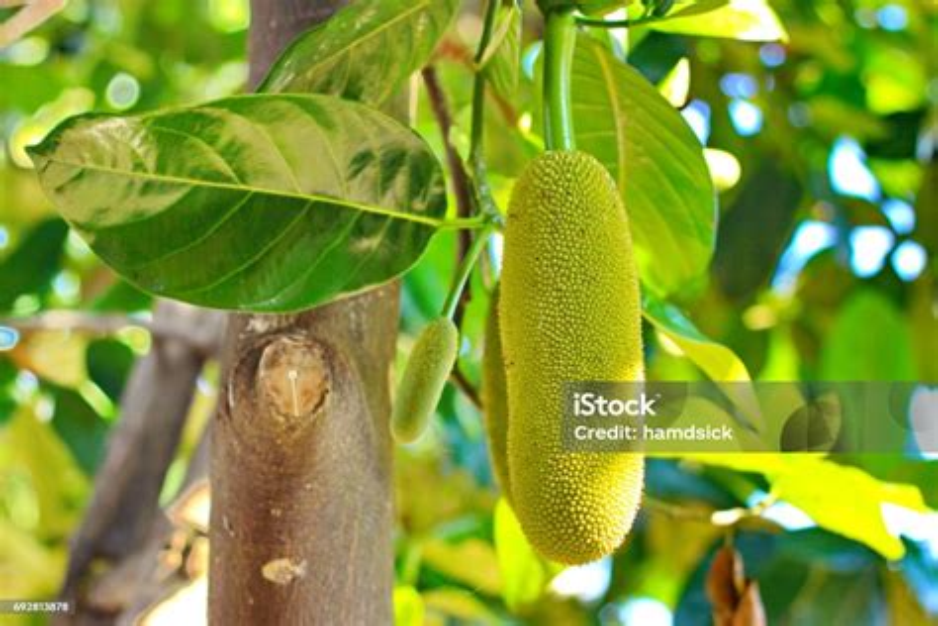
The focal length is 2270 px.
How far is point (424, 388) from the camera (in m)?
0.815
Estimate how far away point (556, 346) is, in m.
0.779
